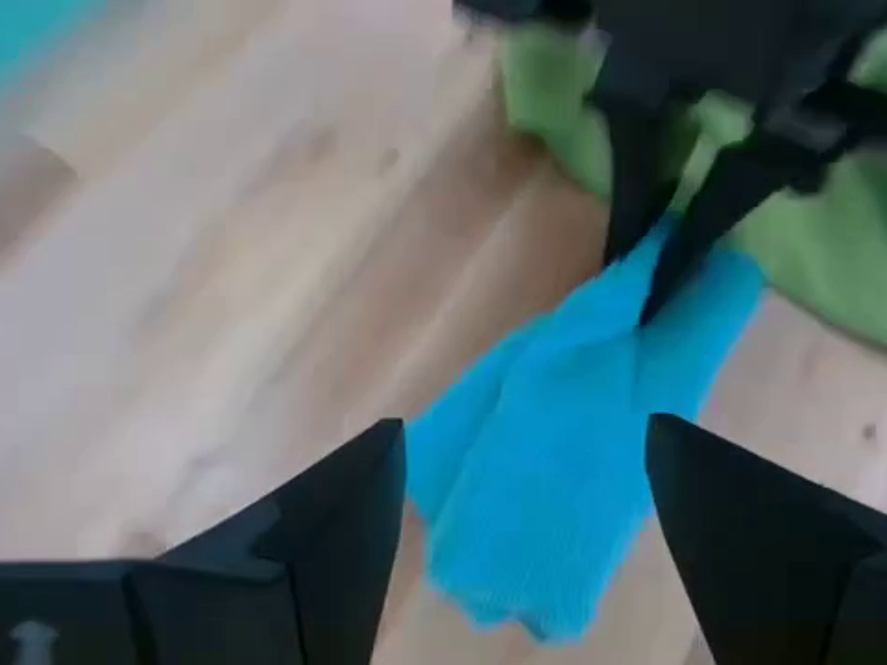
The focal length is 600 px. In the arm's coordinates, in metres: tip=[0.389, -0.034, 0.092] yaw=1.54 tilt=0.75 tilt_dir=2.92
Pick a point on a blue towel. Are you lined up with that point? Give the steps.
Blue towel: at (529, 490)
Where the gripper would land if lowered straight down: (459, 494)
Offset right in the picture ≈ 0.021 m
Offset up in the picture ≈ 0.002 m
Picture right, in the arm's axes = (cos(yaw), sin(yaw)) = (cos(1.54), sin(1.54)) = (0.031, 1.000)
Picture up, in the arm's axes = (-sin(yaw), cos(yaw)) = (-1.000, 0.031)
Move = offset right · picture right + offset up · picture up = 0.021 · (0.031, 1.000) + 0.002 · (-1.000, 0.031) = (-0.001, 0.021) m
Goal = tip + move = (0.389, -0.034) + (-0.001, 0.021) = (0.388, -0.013) m
Distance to move = √((-0.001)² + 0.021²) = 0.021 m
Lined up (within 0.02 m)? 0.021 ≥ 0.02, so no
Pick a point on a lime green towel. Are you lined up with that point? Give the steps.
Lime green towel: at (862, 248)
Where the gripper would land if lowered straight down: (459, 494)
Offset right in the picture ≈ 0.178 m
Offset up in the picture ≈ 0.109 m
Picture right, in the arm's axes = (cos(yaw), sin(yaw)) = (cos(1.54), sin(1.54)) = (0.031, 1.000)
Picture up, in the arm's axes = (-sin(yaw), cos(yaw)) = (-1.000, 0.031)
Move = offset right · picture right + offset up · picture up = 0.178 · (0.031, 1.000) + 0.109 · (-1.000, 0.031) = (-0.103, 0.181) m
Goal = tip + move = (0.389, -0.034) + (-0.103, 0.181) = (0.286, 0.147) m
Distance to move = √((-0.103)² + 0.181²) = 0.208 m
Lined up (within 0.02 m)? 0.208 ≥ 0.02, so no
